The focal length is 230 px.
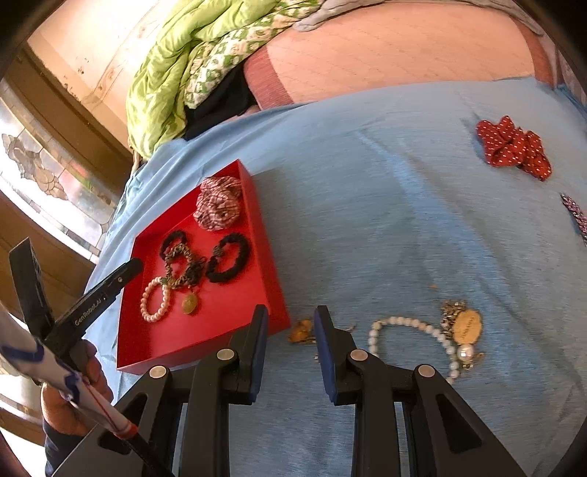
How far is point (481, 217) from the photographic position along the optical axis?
13.8cm

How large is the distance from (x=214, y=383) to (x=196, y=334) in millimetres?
175

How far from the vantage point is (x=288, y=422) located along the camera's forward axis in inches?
5.19

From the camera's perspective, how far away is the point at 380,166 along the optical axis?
219 mm

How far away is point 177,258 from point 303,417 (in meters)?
0.26

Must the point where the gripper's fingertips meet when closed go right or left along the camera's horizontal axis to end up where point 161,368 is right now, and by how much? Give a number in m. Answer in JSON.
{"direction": "left", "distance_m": 0.048}

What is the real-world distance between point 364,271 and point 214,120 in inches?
22.95

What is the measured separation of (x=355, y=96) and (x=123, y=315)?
1.756 ft

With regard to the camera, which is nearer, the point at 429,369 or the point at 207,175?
the point at 429,369

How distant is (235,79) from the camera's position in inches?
17.16

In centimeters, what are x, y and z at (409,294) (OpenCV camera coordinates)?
(8.8, 3.0, 14.5)

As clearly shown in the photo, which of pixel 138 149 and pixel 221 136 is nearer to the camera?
pixel 221 136

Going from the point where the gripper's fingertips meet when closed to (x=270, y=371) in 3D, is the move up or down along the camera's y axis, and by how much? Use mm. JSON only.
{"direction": "down", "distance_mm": 58}

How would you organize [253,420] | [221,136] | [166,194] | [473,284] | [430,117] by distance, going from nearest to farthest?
[473,284]
[253,420]
[430,117]
[166,194]
[221,136]

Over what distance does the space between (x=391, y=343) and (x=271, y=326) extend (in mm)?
89

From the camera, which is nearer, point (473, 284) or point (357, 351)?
point (357, 351)

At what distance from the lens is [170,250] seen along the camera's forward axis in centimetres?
28.4

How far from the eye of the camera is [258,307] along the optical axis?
0.11 meters

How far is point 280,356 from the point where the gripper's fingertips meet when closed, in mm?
59

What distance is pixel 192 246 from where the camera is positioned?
0.29m

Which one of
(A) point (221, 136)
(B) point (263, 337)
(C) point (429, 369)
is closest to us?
(C) point (429, 369)

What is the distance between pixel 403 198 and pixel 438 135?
0.389ft

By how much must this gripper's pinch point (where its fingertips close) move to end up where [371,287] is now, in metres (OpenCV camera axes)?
(0.061, -0.010, 0.034)

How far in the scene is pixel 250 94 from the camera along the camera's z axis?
1.601 feet

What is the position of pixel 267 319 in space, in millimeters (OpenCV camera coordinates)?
(-11, 33, 108)

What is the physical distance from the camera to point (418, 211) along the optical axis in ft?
0.57

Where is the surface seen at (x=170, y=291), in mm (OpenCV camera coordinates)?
(-157, 50, 264)
